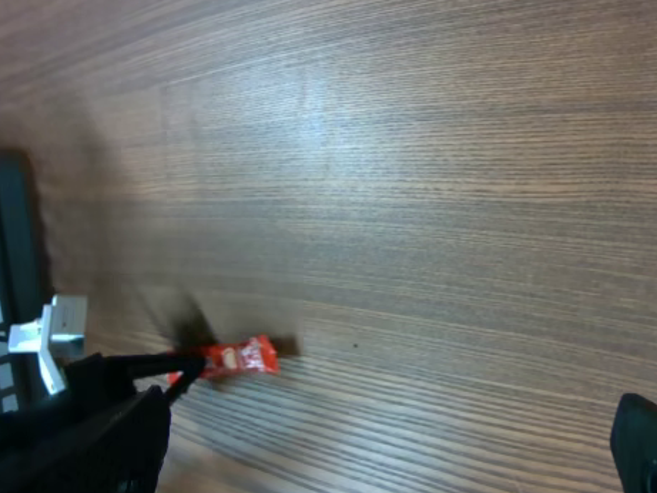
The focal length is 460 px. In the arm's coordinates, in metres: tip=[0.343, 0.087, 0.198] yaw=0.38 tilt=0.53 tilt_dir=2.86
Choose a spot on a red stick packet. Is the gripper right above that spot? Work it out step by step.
Red stick packet: at (244, 358)
Going straight down, the gripper lands at: (535, 269)
Error right in the image: about -0.234 m
Error up in the image: about -0.094 m
Image right, in the arm's axes = (cos(yaw), sin(yaw)) = (cos(0.38), sin(0.38)) = (0.929, 0.371)
Image up, in the arm's axes = (-sin(yaw), cos(yaw)) = (-0.371, 0.929)
Move = error right * image right + error up * image up = -0.234 * (0.929, 0.371) + (-0.094) * (-0.371, 0.929) = (-0.183, -0.174) m
Goal = tip + move = (0.343, 0.087) + (-0.183, -0.174) = (0.160, -0.087) m
Distance to move = sqrt((-0.183)^2 + (-0.174)^2) = 0.253 m
Lined up (within 0.02 m)? 0.253 >= 0.02, so no
